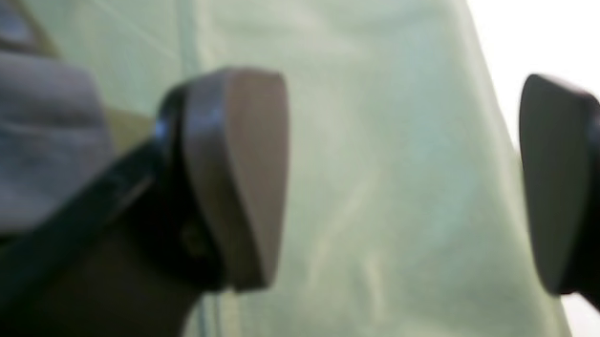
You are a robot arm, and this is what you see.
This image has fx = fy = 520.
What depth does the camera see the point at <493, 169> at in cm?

27.2

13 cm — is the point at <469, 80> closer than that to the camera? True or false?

false

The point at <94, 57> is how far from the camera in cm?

27.5

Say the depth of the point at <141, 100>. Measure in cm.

27.1

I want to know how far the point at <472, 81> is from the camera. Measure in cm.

28.5

